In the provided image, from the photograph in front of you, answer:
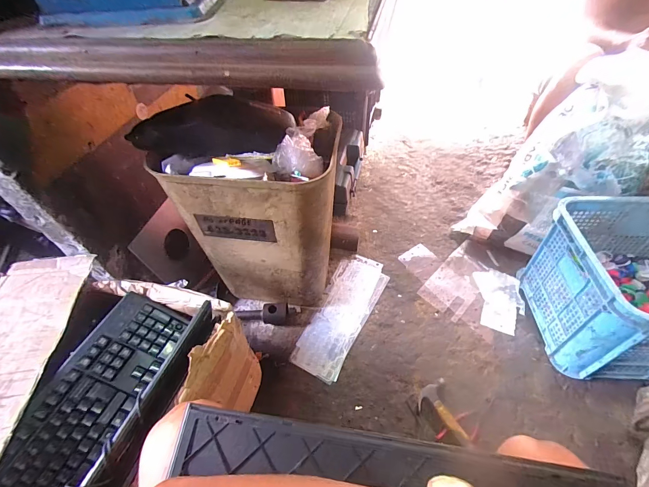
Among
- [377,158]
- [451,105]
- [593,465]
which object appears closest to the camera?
[593,465]

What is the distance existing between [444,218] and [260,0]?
0.990 m

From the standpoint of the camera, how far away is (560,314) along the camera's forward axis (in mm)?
817

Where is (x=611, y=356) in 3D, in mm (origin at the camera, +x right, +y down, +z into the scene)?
(637, 252, 704)

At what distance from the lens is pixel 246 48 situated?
0.339 m

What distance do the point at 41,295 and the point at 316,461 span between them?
57.7cm

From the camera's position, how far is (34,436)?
0.434 m

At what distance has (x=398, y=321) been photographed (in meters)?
0.938

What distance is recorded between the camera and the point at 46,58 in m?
0.372

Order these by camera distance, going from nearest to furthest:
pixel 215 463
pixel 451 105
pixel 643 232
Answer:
pixel 215 463 < pixel 643 232 < pixel 451 105

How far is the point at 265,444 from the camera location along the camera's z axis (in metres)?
0.334

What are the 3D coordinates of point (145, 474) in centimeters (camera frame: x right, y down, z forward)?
(-20.2, 26.0, 35.7)

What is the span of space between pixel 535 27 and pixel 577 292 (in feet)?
4.751

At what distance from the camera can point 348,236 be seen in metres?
1.092

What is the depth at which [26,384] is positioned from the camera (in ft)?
1.504

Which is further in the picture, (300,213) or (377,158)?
(377,158)

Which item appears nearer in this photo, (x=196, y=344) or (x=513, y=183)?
(x=196, y=344)

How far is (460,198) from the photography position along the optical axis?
128.5 cm

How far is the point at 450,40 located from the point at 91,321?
1.880m

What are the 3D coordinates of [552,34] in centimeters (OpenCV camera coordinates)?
(108.9, -99.5, 151.1)

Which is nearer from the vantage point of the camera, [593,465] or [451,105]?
[593,465]

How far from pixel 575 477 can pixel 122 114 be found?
98.1 centimetres

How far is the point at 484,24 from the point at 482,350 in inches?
61.86
